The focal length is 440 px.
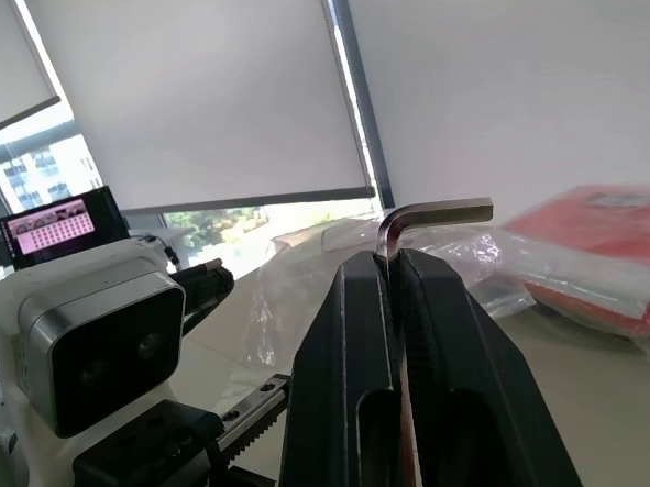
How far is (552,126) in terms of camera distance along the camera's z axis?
26.74 inches

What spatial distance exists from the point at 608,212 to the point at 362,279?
450 mm

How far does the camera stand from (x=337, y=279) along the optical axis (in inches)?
3.36

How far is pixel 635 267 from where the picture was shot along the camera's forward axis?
33.5 centimetres

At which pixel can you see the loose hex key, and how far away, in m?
(434, 213), 0.103 m

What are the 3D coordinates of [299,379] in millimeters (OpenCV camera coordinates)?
(-4, 21, 66)

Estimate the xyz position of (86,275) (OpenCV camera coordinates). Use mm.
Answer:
(-69, 9, 124)

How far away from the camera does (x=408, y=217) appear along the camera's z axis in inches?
3.97

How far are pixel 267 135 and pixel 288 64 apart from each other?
18.9 centimetres

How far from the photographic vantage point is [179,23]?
1.05 m

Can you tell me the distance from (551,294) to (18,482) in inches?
13.63

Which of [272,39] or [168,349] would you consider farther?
[272,39]

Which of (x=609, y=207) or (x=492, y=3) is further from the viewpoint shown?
(x=492, y=3)

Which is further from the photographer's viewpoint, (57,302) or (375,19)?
(375,19)

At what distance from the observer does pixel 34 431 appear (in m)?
0.13

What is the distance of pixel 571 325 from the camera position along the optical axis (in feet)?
1.20

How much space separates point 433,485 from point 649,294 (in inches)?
13.21

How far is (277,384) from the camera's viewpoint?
183mm
